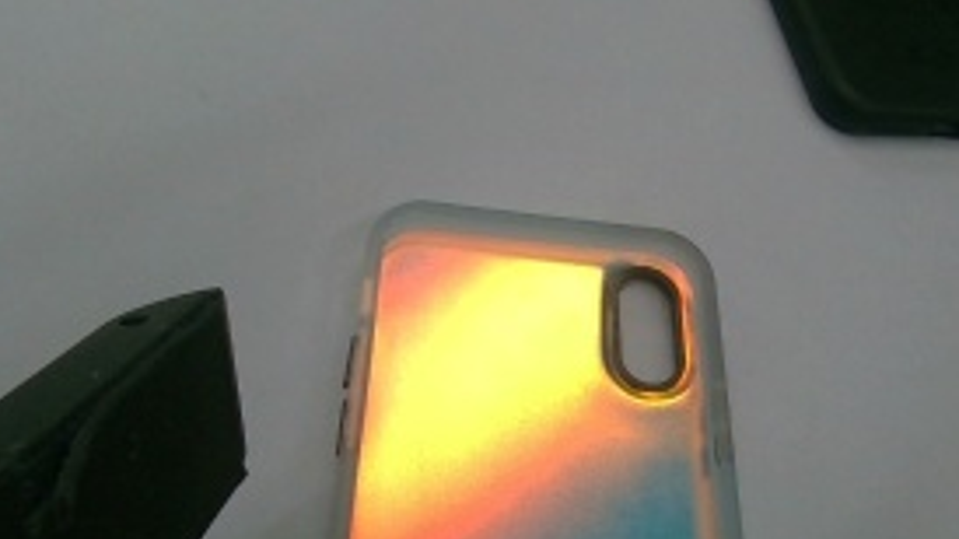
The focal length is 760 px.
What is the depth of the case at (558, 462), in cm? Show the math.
Physical span ~ 7.9 cm
Edge pixels: (337, 462), (733, 462)
Span in the image = 733 - 337 = 396 px
Depth = focal length * physical span / span in the image = 760 * 7.9 / 396 = 15.2 cm
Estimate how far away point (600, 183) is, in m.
0.185
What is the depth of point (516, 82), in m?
0.195
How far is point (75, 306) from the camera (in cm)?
14.5
